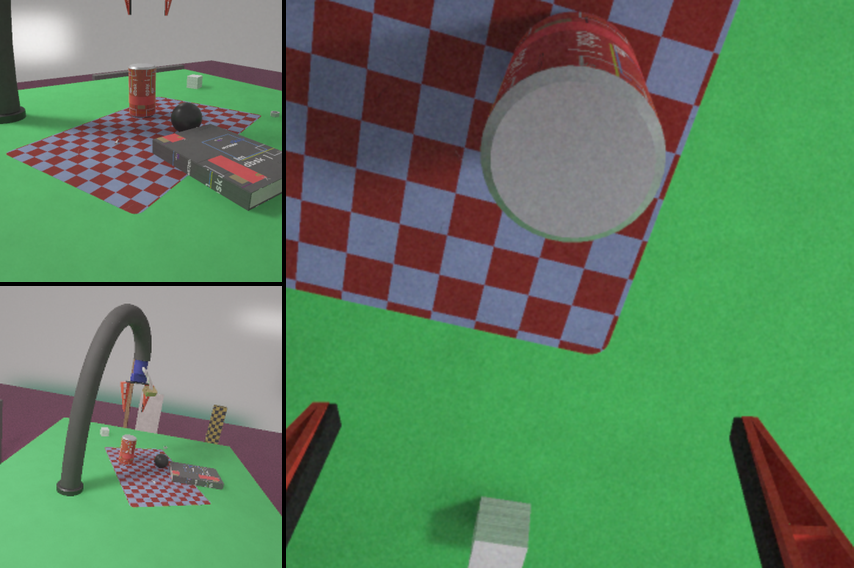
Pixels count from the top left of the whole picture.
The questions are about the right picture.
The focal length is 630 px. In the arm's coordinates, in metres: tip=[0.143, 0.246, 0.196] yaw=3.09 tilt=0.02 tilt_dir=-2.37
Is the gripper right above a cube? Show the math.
Cube: pixel (499, 538)
Where the gripper would land: (552, 205)
Offset right in the picture ≈ -0.036 m
Offset up in the picture ≈ -0.307 m
Picture right, in the arm's axes = (cos(yaw), sin(yaw)) = (cos(3.09), sin(3.09)) = (-0.999, 0.052)
Picture up, in the arm's axes = (-sin(yaw), cos(yaw)) = (-0.052, -0.999)
Move = offset right × picture right + offset up × picture up = -0.036 × (-0.999, 0.052) + (-0.307) × (-0.052, -0.999) = (0.052, 0.305) m
Goal = tip + move = (0.143, 0.246) + (0.052, 0.305) = (0.195, 0.551) m
Distance to move = √(0.052² + 0.305²) = 0.309 m
Lined up (within 0.02 m)? 0.309 ≥ 0.02, so no
